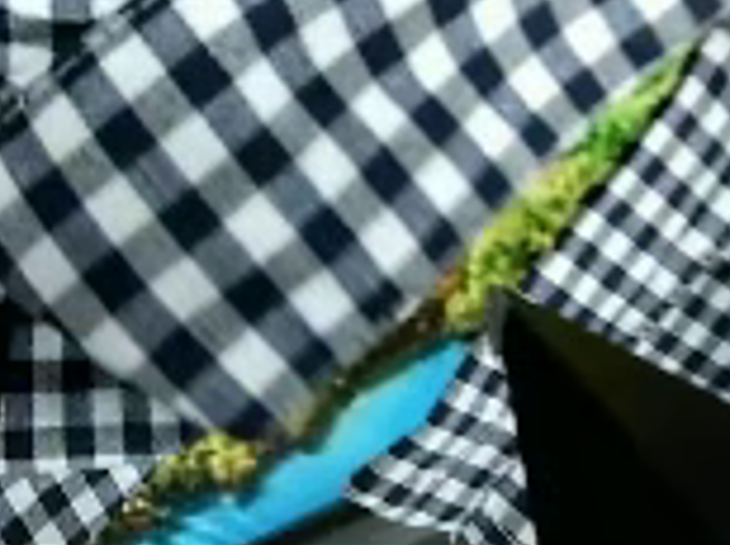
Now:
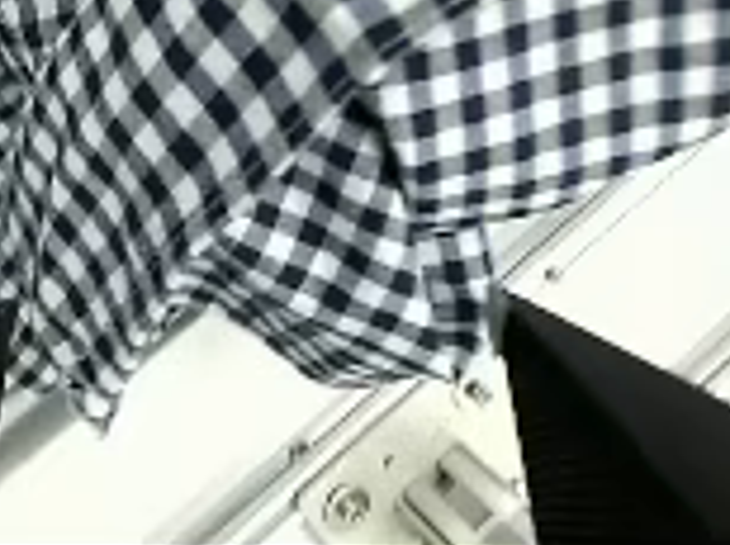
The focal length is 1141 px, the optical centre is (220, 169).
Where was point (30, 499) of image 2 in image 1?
out of view
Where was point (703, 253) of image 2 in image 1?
out of view
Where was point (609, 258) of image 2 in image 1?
out of view
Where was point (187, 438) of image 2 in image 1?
out of view
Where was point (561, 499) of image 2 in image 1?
on the gripper
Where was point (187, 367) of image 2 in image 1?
out of view
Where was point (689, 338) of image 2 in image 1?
out of view
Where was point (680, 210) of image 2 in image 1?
out of view
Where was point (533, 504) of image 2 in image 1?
on the gripper
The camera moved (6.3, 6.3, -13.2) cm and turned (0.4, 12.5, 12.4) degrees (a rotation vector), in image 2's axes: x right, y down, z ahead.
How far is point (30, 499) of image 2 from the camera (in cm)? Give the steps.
Same point in image 1: out of view, so can't triangulate
Depth: about 42.4 cm
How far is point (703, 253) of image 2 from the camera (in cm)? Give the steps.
Same point in image 1: out of view, so can't triangulate
Depth: about 52.2 cm
